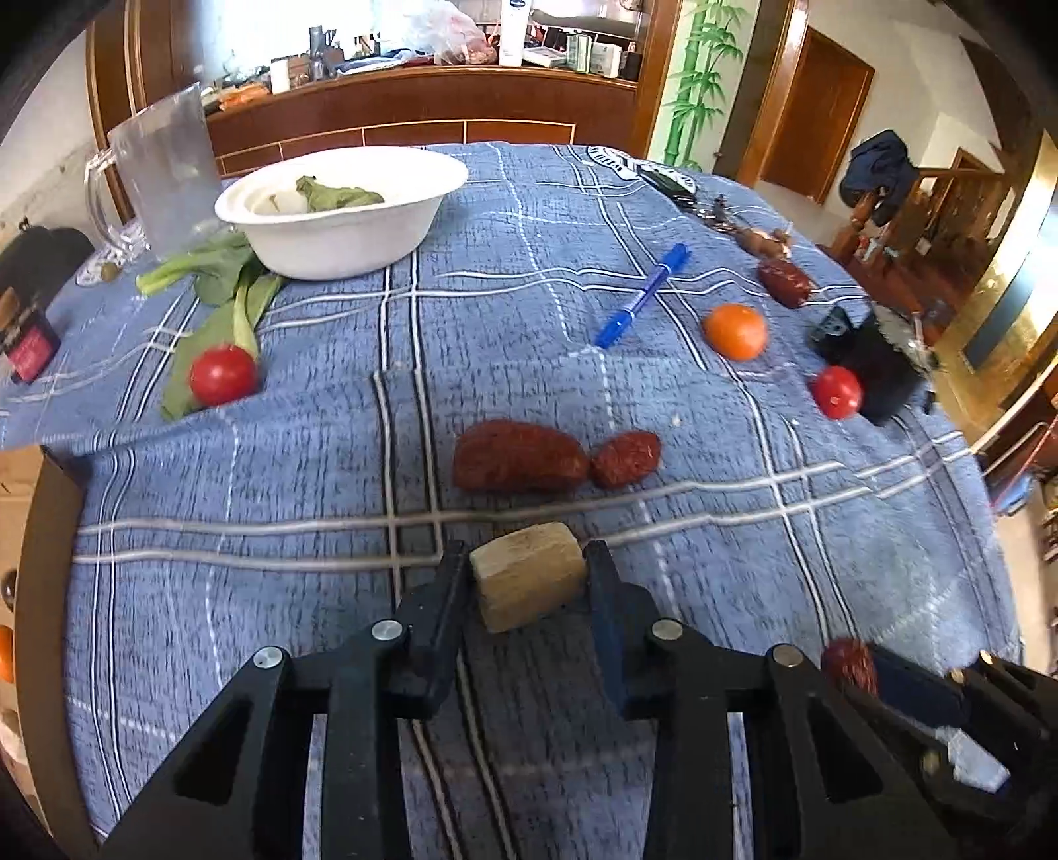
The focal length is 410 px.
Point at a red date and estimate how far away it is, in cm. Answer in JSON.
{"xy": [626, 458], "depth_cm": 14.2}
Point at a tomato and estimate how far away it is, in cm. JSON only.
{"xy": [225, 371], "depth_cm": 13.7}
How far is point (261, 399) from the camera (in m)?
0.140
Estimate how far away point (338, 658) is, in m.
0.066
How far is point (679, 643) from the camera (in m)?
0.071
